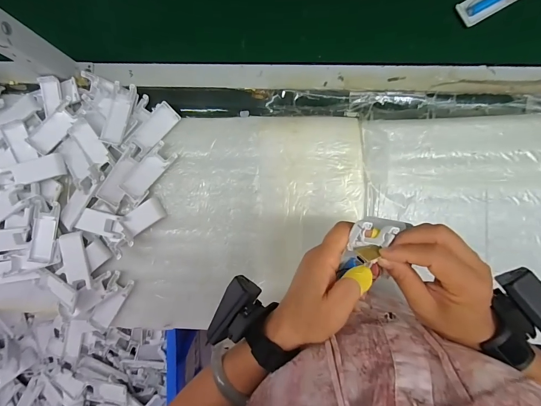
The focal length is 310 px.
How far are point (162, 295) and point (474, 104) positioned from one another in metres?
0.59

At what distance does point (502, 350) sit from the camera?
0.29 m

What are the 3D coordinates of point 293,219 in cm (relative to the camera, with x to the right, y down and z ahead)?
(3.6, 2.6, 50.0)

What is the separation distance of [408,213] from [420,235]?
0.23 metres

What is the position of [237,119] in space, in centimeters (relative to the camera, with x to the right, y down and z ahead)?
(-5.7, -14.1, 51.2)

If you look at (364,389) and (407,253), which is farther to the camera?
(407,253)

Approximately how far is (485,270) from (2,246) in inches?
26.13

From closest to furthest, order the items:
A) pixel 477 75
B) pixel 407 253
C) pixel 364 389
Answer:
1. pixel 364 389
2. pixel 407 253
3. pixel 477 75

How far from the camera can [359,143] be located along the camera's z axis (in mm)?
504

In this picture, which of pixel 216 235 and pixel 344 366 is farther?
pixel 216 235

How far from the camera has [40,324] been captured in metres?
0.65

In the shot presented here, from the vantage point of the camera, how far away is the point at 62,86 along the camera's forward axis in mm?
486

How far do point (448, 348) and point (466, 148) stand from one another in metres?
0.34

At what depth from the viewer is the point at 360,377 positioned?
25.2 centimetres

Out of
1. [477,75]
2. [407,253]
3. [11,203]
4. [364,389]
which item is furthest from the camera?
[477,75]

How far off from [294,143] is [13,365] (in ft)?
2.53

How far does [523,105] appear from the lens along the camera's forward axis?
19.87 inches

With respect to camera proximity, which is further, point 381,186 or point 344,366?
point 381,186

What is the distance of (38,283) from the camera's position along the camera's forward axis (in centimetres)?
48.8

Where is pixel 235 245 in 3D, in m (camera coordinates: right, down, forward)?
(-0.060, 0.070, 0.508)

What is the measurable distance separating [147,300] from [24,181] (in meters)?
0.29

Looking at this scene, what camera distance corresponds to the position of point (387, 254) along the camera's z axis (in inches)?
11.28

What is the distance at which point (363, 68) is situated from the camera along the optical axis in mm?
509
